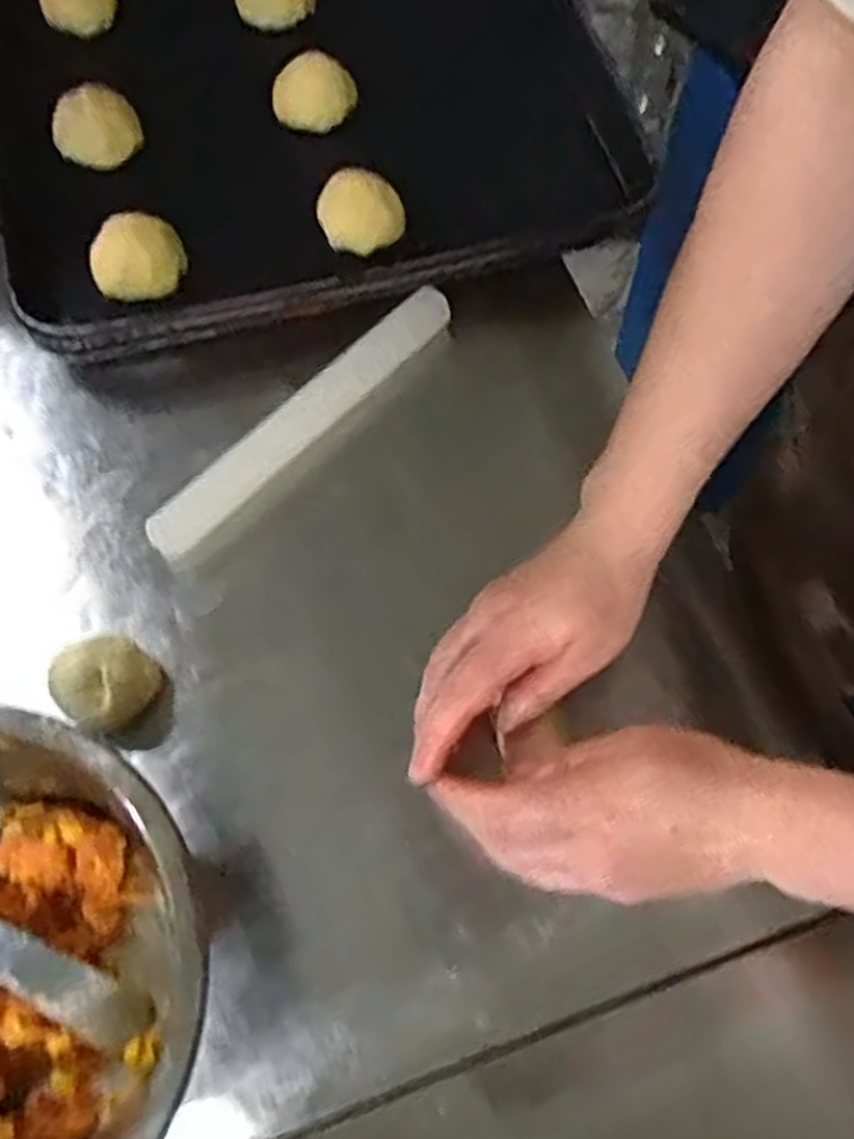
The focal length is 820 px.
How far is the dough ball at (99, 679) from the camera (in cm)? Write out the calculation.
Edges: (67, 718), (140, 645)
Real size ≈ 5.2 cm
Size in pixels = √((140 − 67)² + (718 − 645)²) = 103 px
Distance = focal length × real size ÷ size in pixels = 820 × 5.2 ÷ 103 = 41.4 cm
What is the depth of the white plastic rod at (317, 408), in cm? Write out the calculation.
Edges: (156, 551), (447, 300)
Real size ≈ 22.1 cm
Size in pixels = √((447 − 156)² + (551 − 300)²) = 384 px
Distance = focal length × real size ÷ size in pixels = 820 × 22.1 ÷ 384 = 47.2 cm
